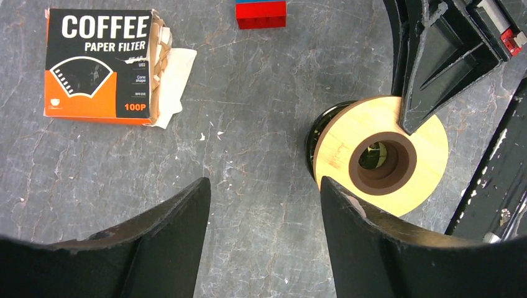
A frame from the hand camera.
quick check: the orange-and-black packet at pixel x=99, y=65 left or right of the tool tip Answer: left
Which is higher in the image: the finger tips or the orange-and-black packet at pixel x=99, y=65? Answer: the orange-and-black packet at pixel x=99, y=65
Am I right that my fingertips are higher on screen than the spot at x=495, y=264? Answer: yes
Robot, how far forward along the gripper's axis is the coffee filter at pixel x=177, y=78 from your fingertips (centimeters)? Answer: 22.8 cm
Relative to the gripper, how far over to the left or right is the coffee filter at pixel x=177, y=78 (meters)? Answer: 0.120 m left
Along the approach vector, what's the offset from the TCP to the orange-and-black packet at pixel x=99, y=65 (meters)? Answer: 0.203 m
